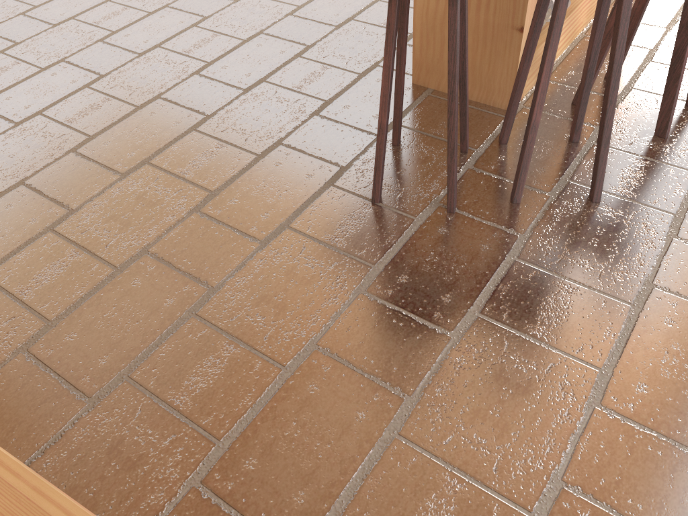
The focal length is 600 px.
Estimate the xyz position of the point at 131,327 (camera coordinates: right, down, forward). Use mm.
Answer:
(-727, 238, 2037)

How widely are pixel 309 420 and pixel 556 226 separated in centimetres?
119

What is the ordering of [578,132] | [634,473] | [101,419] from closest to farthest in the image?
[634,473] → [101,419] → [578,132]

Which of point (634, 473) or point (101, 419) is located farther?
point (101, 419)

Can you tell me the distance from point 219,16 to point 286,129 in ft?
4.57

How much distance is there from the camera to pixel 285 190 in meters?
2.50

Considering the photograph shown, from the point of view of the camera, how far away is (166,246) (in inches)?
90.9

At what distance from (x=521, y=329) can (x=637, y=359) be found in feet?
1.15

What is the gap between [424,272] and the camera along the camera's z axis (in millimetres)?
2126

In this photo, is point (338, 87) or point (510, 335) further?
point (338, 87)

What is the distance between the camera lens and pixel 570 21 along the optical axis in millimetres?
3046

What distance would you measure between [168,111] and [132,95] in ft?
0.95

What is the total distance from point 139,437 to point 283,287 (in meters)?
0.68

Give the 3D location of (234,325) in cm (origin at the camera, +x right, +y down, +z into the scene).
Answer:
(-37, 23, 201)

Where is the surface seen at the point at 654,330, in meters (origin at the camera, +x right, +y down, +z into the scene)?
(0.98, 0.23, 1.89)

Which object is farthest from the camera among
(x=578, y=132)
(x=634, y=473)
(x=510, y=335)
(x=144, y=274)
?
(x=578, y=132)

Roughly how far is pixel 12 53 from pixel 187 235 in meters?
2.16

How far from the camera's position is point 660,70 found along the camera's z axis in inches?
117

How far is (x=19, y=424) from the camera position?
5.91ft

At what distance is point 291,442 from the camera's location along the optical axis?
5.59ft

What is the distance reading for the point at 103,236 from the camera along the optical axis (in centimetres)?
237

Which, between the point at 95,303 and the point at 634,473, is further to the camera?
the point at 95,303

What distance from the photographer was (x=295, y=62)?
128 inches
